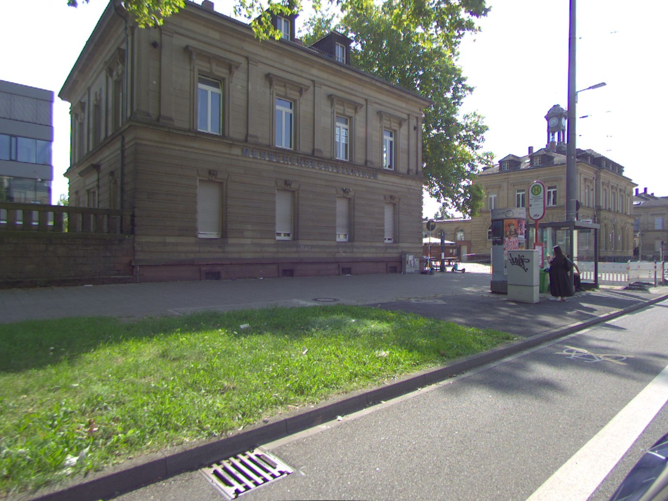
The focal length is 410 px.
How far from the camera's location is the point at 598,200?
4614cm

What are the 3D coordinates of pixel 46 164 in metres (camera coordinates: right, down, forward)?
(-28.27, -8.14, 40.17)

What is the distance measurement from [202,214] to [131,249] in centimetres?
286

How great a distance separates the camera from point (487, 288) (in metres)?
15.2

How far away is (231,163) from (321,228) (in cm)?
509

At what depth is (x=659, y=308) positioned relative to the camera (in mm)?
11703

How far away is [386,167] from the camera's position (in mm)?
22150

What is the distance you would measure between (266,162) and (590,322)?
12.6 metres

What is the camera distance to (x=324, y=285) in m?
14.4

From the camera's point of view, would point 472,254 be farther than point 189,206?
Yes

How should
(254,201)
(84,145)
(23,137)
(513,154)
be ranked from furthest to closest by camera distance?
(513,154) > (23,137) > (84,145) > (254,201)

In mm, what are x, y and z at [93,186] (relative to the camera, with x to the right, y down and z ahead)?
(-10668, -2737, 18188)

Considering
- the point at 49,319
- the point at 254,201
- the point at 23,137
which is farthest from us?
the point at 23,137

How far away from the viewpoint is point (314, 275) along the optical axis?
1855 cm

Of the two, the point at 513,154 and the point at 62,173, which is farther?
the point at 513,154

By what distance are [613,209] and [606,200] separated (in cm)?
189

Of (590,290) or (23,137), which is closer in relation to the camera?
(590,290)

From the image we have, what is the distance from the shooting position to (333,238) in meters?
19.6

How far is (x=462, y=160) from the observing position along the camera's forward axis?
33.6 metres

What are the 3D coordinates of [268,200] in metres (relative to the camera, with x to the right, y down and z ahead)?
(-2.72, -2.01, 17.20)

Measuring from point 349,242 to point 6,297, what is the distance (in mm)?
13665

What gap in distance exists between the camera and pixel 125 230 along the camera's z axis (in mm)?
13634

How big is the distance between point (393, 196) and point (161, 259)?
41.4ft
